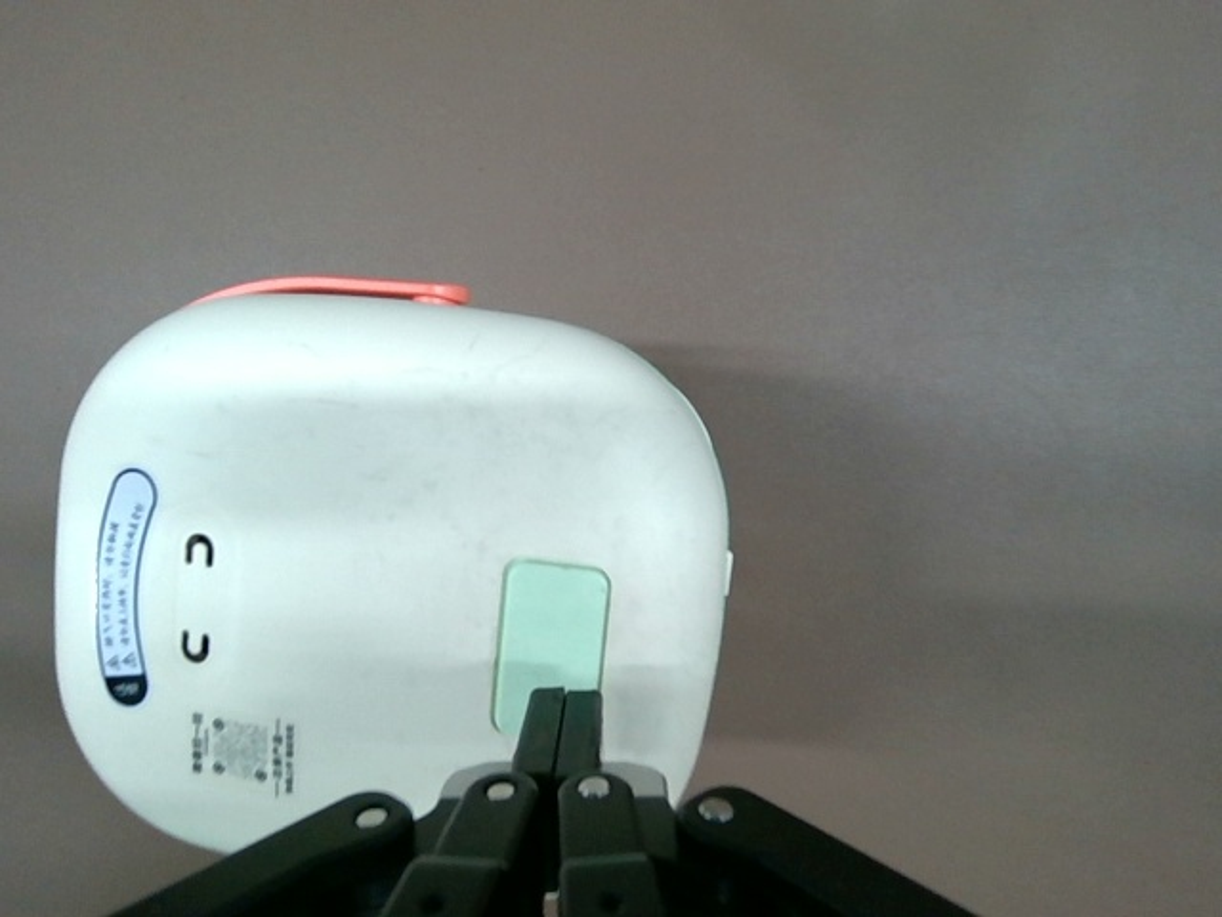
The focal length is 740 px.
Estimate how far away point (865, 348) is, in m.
0.338
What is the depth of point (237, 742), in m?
0.191
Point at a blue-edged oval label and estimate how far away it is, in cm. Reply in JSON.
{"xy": [130, 585], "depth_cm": 18.8}
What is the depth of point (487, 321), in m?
0.185
